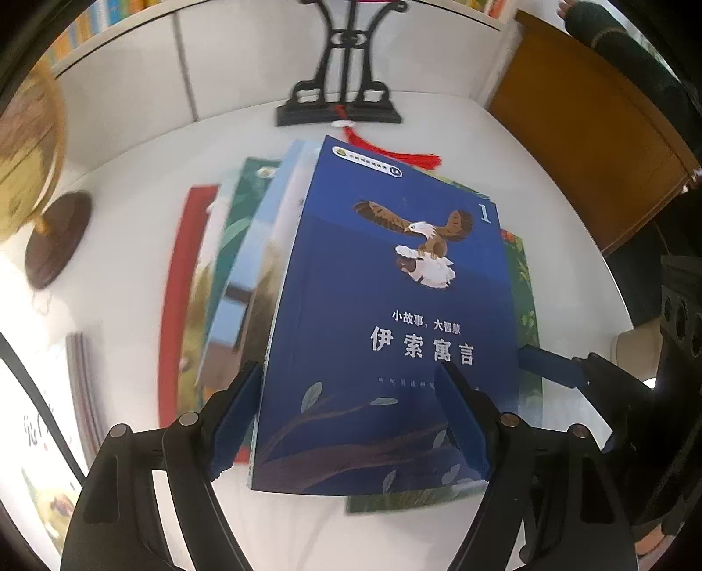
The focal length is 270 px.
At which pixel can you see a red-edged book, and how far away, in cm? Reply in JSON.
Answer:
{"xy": [176, 286], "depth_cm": 17.1}

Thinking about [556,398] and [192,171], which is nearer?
[556,398]

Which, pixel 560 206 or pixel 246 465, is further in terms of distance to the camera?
pixel 560 206

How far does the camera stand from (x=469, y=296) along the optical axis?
0.17 meters

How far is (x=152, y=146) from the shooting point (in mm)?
245

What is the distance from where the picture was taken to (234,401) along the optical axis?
3.22 inches

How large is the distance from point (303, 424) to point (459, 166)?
30.6 centimetres

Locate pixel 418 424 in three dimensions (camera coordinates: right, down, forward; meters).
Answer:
(0.036, 0.067, 0.122)

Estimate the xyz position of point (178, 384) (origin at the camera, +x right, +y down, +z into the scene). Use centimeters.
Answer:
(-11.0, 5.9, 14.4)

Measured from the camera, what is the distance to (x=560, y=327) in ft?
0.67

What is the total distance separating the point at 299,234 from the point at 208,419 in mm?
106

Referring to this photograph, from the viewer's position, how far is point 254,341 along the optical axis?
0.14 metres

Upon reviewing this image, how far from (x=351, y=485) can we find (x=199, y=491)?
7.9 cm

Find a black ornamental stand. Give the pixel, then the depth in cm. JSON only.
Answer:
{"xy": [342, 88], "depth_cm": 24.6}

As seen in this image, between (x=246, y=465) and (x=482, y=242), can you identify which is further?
(x=482, y=242)

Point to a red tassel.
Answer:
[395, 154]

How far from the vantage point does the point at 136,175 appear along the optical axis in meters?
0.22

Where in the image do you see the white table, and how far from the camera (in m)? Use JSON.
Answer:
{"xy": [132, 272], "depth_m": 0.177}

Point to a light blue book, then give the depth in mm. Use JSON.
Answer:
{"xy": [246, 264], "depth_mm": 160}

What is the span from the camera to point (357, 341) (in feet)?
0.43

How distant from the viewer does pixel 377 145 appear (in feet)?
0.88

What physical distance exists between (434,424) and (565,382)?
0.10m
